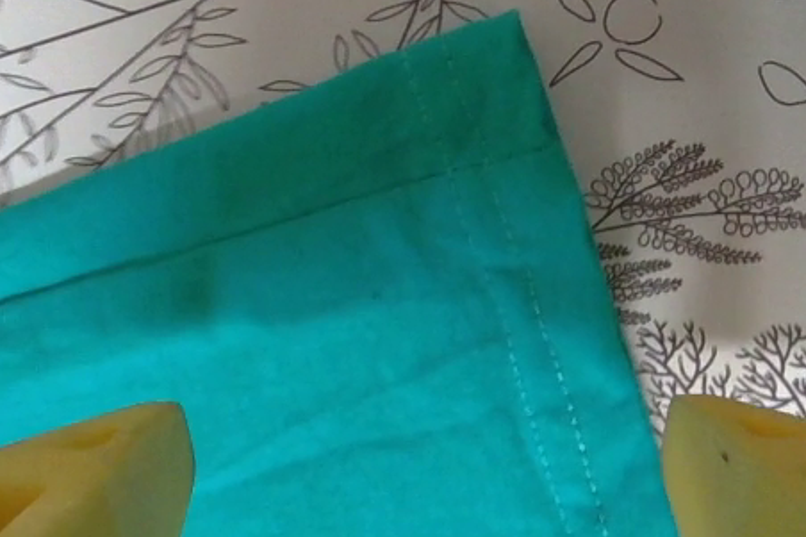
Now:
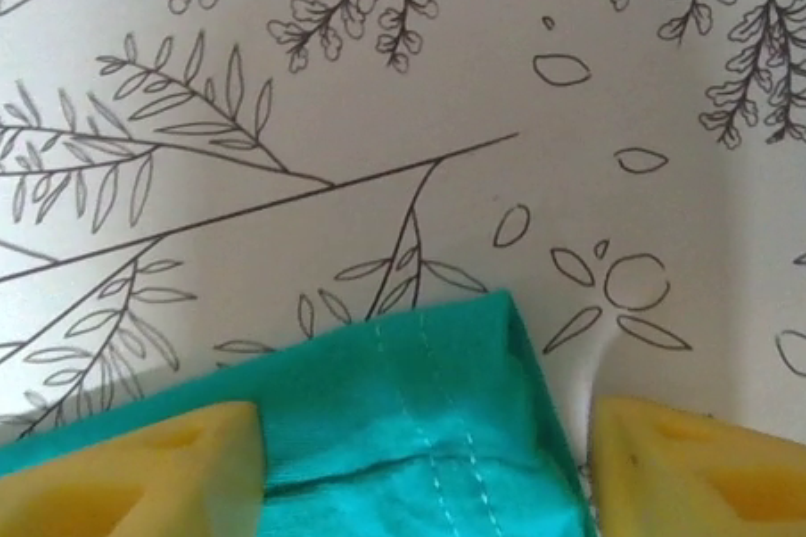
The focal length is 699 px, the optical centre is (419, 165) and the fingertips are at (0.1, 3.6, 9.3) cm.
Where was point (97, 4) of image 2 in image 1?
out of view
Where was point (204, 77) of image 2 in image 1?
out of view
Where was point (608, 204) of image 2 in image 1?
out of view
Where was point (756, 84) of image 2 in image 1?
out of view
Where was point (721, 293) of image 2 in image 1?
[708, 27]
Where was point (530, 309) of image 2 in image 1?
[539, 44]
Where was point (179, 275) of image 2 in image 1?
[231, 21]
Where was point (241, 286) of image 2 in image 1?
[285, 29]
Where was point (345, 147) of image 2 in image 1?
out of view
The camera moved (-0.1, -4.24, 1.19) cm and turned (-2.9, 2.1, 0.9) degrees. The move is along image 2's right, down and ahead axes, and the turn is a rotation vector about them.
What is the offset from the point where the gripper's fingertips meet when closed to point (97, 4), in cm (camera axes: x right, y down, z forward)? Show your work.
Match in image 1: out of view, so can't triangulate
Depth by eye: about 8.9 cm
Right of the camera = (x - centre x) * depth / focal length = (97 - 419) * 8.9 / 699 = -4.1 cm
Down from the camera = (y - centre y) * depth / focal length = (4 - 165) * 8.9 / 699 = -2.0 cm
Offset = (right, down, depth) - fingertips = (-4.1, -2.0, 8.9) - (0.1, 3.6, 9.3) = (-4.2, -5.6, -0.4) cm
Between the fingers? no
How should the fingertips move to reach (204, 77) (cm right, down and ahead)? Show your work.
Match in image 1: out of view, so can't triangulate
Depth by eye: about 9.0 cm
Right of the camera = (x - centre x) * depth / focal length = (204 - 419) * 9.0 / 699 = -2.8 cm
Down from the camera = (y - centre y) * depth / focal length = (77 - 165) * 9.0 / 699 = -1.1 cm
Offset = (right, down, depth) - fingertips = (-2.8, -1.1, 9.0) - (0.1, 3.6, 9.3) = (-2.9, -4.7, -0.3) cm
Between the fingers? no
